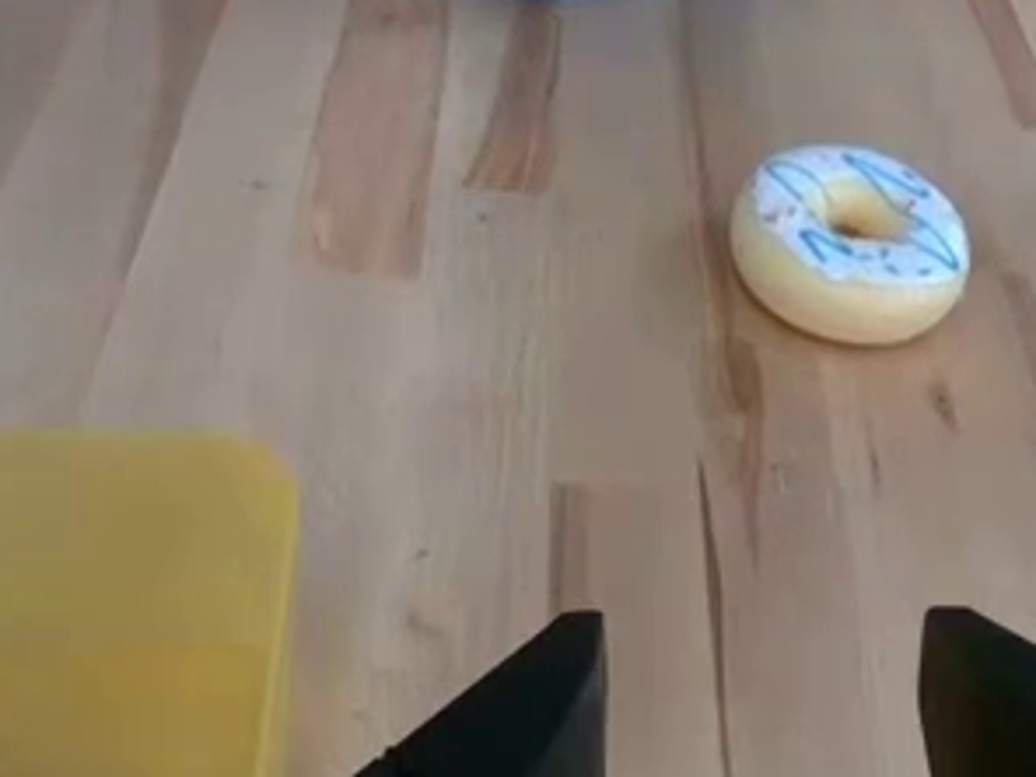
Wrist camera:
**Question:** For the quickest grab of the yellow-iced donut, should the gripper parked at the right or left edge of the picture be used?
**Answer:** right

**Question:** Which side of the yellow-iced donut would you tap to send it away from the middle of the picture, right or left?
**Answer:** left

